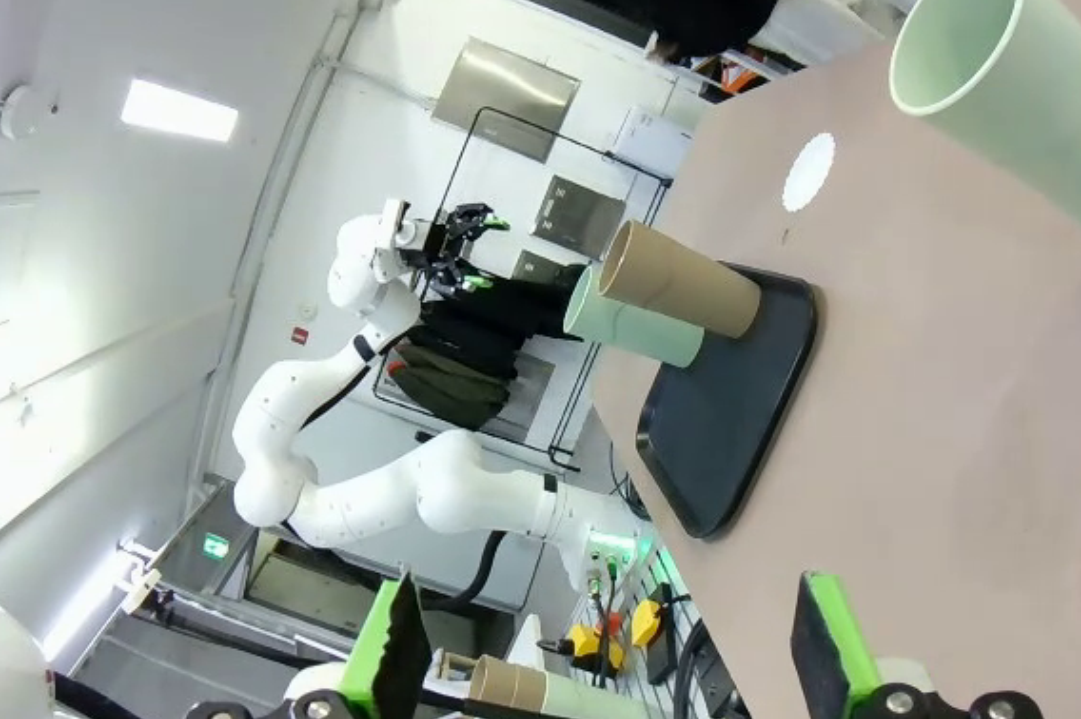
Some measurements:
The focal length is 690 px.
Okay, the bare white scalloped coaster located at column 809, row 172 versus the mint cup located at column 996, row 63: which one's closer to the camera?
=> The mint cup
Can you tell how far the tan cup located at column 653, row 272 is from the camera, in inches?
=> 25.8 in
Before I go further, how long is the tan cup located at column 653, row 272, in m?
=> 0.171 m
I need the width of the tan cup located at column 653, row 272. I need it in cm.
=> 7.1 cm
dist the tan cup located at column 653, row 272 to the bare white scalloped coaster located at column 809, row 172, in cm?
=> 21.5 cm
